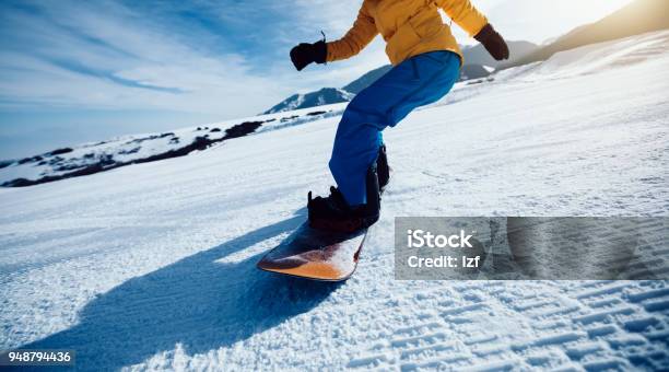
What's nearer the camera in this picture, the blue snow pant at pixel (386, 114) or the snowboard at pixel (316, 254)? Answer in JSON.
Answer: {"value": "snowboard"}
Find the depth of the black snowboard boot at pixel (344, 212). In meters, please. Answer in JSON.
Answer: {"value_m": 1.399}
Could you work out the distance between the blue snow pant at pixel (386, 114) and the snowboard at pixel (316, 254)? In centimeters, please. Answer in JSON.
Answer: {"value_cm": 57.4}
